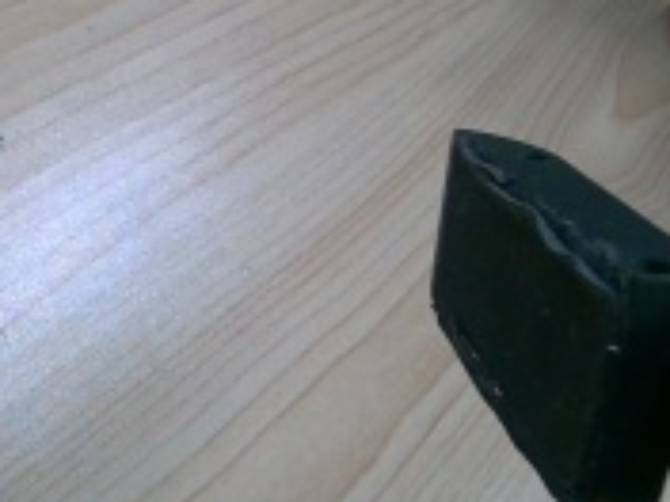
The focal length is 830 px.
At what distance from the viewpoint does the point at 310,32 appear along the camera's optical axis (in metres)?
0.229

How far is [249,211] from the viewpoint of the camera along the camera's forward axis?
187mm

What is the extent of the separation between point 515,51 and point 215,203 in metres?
0.129

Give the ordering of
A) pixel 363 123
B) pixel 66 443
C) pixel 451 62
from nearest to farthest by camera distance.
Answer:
pixel 66 443, pixel 363 123, pixel 451 62

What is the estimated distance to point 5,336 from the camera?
0.477ft

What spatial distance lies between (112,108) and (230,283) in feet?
0.163

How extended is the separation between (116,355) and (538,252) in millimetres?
92

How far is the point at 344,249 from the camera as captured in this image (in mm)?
195

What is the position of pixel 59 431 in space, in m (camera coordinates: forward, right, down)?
(0.142, -0.049, 0.032)

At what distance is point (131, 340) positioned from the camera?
0.158 m

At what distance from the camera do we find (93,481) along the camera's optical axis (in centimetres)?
14.1

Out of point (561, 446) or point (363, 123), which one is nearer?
point (561, 446)

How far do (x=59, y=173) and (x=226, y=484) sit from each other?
72 mm

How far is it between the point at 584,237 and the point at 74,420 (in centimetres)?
9.7

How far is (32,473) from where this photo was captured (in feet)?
0.448

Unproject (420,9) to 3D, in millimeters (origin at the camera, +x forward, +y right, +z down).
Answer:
(258, 25, -74)

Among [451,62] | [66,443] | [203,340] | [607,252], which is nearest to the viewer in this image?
[607,252]

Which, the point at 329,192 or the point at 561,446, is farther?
the point at 329,192

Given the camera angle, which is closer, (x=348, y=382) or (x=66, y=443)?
(x=66, y=443)

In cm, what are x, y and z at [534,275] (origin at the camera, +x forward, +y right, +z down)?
(9.0, 2.0, 0.2)

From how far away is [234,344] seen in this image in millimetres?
168

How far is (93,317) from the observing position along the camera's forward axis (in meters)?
0.156
